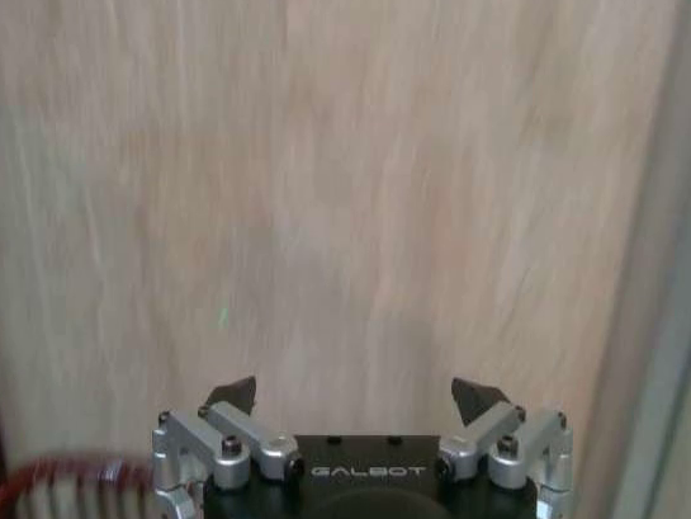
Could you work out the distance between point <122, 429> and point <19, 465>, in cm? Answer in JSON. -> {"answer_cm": 10.8}
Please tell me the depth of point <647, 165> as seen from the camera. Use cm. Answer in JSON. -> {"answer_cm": 26.2}
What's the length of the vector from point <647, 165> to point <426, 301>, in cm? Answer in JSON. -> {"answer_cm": 15.1}
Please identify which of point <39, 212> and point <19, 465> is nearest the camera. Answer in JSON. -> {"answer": "point <39, 212>"}
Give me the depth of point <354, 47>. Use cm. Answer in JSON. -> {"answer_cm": 25.8}
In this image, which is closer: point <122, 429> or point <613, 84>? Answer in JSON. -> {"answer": "point <613, 84>"}
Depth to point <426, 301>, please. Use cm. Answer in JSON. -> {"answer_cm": 29.5}
